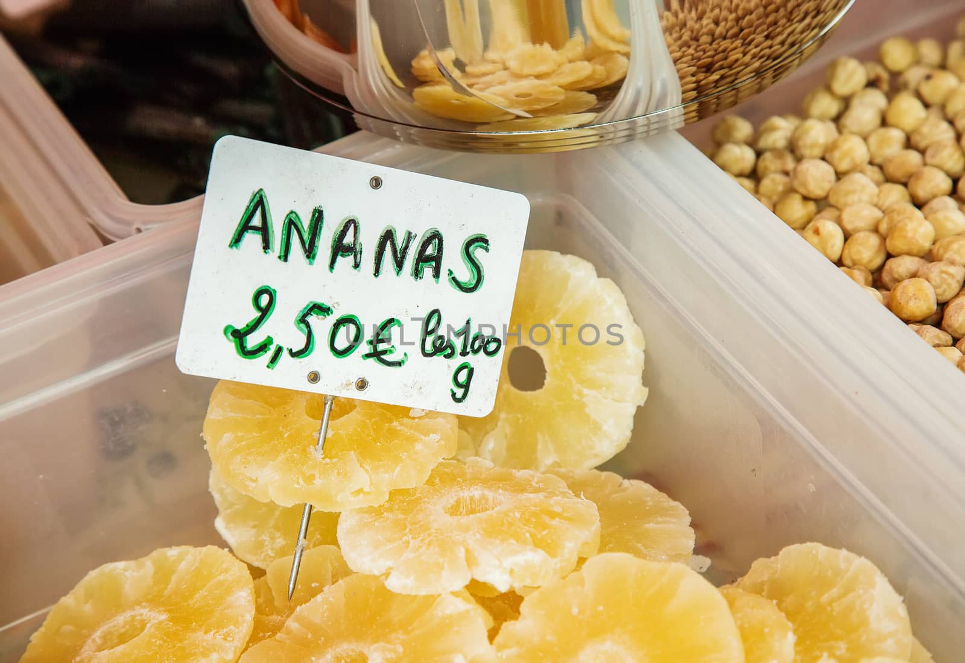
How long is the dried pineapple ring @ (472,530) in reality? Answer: approx. 7.2 centimetres
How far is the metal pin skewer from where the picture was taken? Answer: approx. 37.0 centimetres
